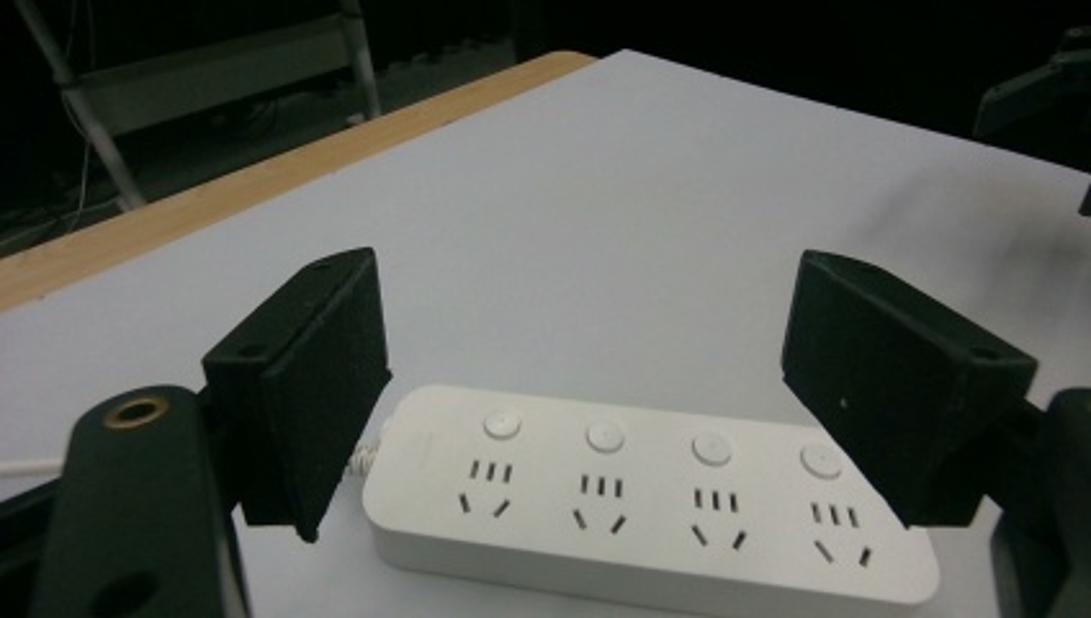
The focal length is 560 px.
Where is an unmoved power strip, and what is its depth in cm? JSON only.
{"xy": [711, 516], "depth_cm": 20.2}
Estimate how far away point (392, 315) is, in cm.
32.7
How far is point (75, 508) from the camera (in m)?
0.055
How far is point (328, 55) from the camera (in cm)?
209.4
